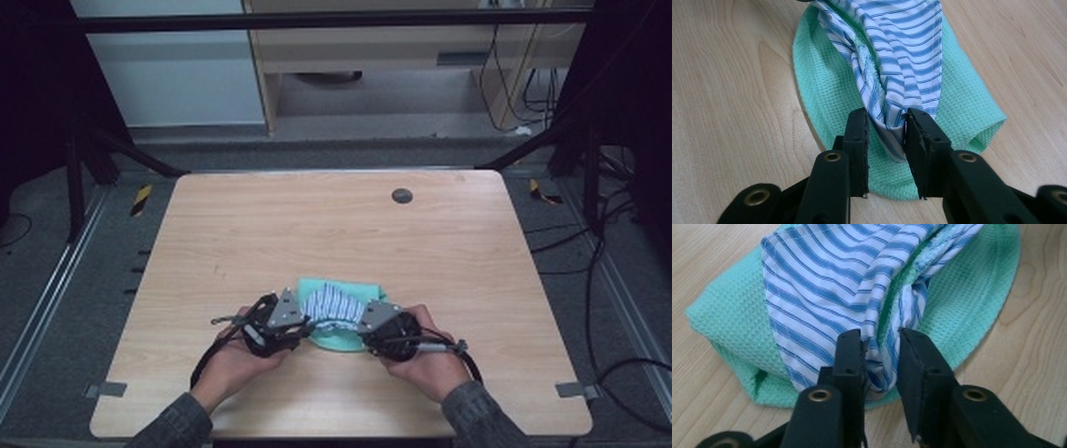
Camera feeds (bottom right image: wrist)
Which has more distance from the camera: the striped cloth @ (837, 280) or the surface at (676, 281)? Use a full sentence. Of the surface at (676, 281) and the striped cloth @ (837, 280), the more remote from the camera is the surface at (676, 281).
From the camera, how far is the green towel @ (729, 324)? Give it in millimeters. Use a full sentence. The green towel @ (729, 324) appears at a camera distance of 128mm.
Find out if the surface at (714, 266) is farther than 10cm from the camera yes
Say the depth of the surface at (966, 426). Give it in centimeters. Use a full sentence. The surface at (966, 426) appears at a camera distance of 6.2cm.
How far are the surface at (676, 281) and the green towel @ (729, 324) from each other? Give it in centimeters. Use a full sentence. Going straight from the surface at (676, 281) to the green towel @ (729, 324) covers 9.4cm.
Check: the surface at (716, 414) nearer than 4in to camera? no
